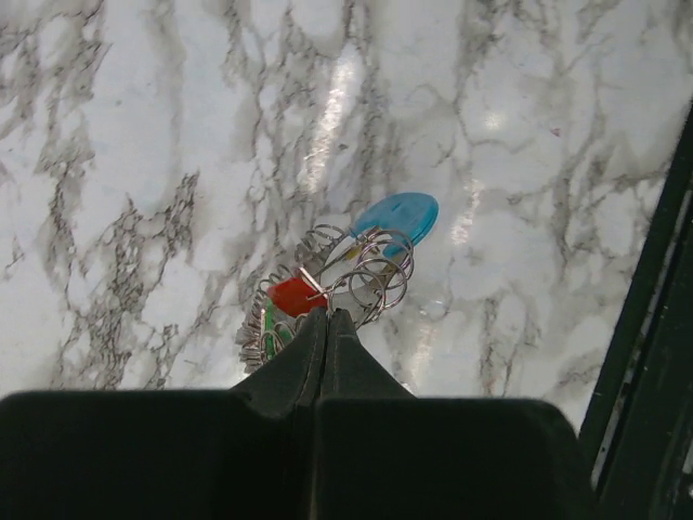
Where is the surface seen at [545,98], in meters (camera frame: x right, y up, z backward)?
(0.168, 0.144, -0.362)

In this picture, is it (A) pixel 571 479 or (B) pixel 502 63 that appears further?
(B) pixel 502 63

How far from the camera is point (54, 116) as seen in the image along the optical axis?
0.329m

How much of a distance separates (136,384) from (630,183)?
0.448 metres

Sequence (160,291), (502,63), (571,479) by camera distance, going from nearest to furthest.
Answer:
(571,479), (160,291), (502,63)

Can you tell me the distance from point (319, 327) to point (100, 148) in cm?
30.2

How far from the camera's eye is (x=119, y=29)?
33.3cm

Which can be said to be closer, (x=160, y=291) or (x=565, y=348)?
(x=160, y=291)

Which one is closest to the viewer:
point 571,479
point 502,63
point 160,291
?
point 571,479

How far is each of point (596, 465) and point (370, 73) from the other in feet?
1.288

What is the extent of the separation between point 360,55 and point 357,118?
0.052 meters

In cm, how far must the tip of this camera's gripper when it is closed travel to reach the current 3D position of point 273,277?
20.1

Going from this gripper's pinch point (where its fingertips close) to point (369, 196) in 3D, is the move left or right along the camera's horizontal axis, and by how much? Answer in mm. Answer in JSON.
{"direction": "right", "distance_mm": 23}

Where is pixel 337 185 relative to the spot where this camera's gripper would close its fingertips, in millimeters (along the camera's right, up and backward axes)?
(-4, 84, -198)

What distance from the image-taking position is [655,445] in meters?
0.371

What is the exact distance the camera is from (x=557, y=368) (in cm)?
36.3

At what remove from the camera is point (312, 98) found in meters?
0.345

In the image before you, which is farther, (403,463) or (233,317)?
(233,317)

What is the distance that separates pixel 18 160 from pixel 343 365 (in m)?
0.361

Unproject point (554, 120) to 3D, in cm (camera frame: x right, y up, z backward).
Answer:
(17.7, 12.4, -36.2)

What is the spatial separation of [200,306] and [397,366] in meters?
0.167

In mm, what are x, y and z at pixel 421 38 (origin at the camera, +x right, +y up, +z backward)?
(61, 190, -353)

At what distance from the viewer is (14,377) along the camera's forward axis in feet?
1.070

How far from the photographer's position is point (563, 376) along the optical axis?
364mm

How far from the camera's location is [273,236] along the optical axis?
1.125 feet

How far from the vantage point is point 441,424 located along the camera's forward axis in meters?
0.033

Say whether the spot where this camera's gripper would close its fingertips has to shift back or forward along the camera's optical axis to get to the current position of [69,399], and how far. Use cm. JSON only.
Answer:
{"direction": "back", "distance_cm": 11.5}
